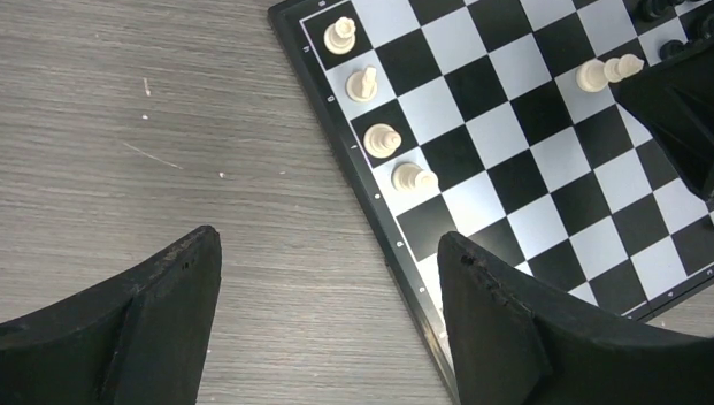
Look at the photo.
Camera distance of the surface at column 394, row 361 in inches? Reply in plain English.
=> The camera is separated from the surface at column 394, row 361 by 12.7 inches.
What's the distance from my viewpoint to the surface at column 416, row 97 in inches? Reply in plain English.
=> The range from the camera to the surface at column 416, row 97 is 11.6 inches.
How far is the surface at column 77, row 386 from where the picture was taken in inches? Reply in plain English.
=> Looking through the camera, the surface at column 77, row 386 is about 2.6 inches away.
Which one is closer to the lens, the surface at column 206, row 258 or the surface at column 347, row 150, in this image? Reply in plain English.
=> Between the surface at column 206, row 258 and the surface at column 347, row 150, the lens is nearest to the surface at column 206, row 258.
Along the viewing direction, how far away is the surface at column 492, row 35 in inches? Reply in plain English.
=> The range from the camera to the surface at column 492, row 35 is 11.8 inches.
How far does the surface at column 334, row 265 sit from the surface at column 492, row 35 in inches? Reply in plain English.
=> As the crow flies, the surface at column 492, row 35 to the surface at column 334, row 265 is 6.7 inches.
